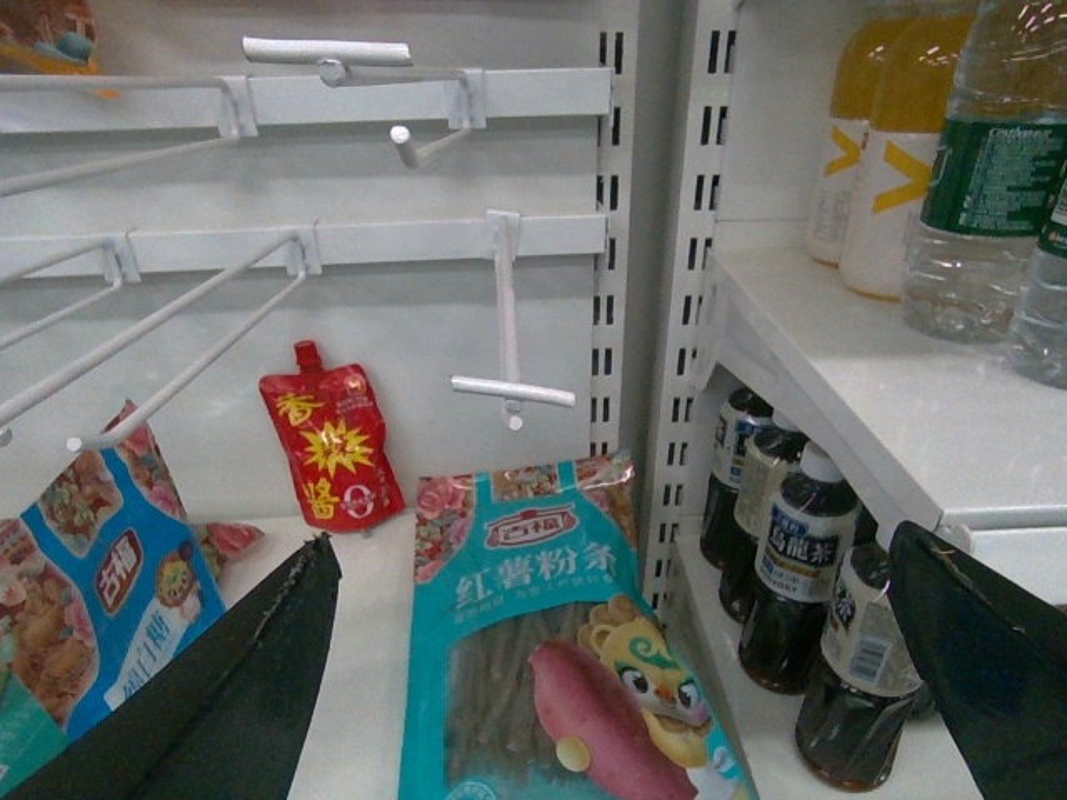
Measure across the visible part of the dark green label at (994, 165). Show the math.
Real size ~ 5.4 cm
Opposite edges: (992, 236), (996, 122)
Size in the image = sqrt((996 - 992)**2 + (236 - 122)**2) = 114 px
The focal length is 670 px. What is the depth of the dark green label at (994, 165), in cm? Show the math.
Depth = focal length * real size / size in the image = 670 * 5.4 / 114 = 31.7 cm
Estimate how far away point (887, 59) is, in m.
0.393
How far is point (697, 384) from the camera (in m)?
0.595
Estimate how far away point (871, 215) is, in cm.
41.6
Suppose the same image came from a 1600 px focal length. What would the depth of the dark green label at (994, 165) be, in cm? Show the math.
Depth = focal length * real size / size in the image = 1600 * 5.4 / 114 = 75.8 cm
